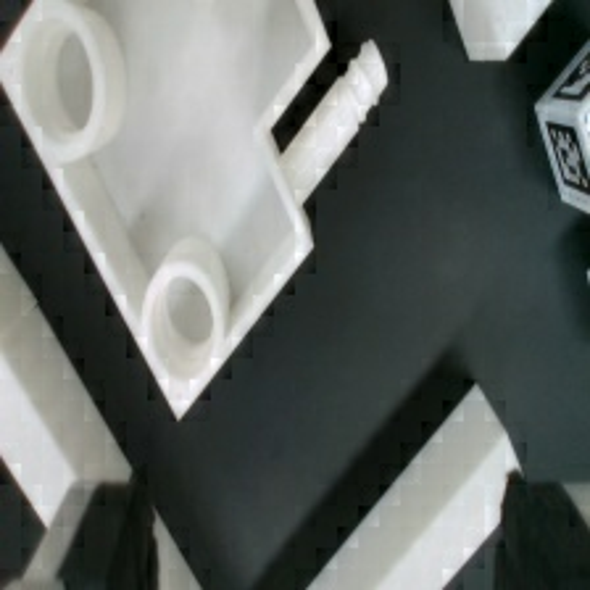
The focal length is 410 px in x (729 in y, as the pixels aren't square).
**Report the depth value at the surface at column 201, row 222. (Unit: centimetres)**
around 18.9 centimetres

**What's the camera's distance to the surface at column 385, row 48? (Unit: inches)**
around 7.2 inches

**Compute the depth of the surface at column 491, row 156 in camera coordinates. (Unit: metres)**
around 0.193 metres

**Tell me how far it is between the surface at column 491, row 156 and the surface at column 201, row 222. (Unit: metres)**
around 0.134 metres

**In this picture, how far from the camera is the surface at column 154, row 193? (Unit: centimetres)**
around 18.6 centimetres

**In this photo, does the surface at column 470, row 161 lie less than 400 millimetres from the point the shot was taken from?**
yes

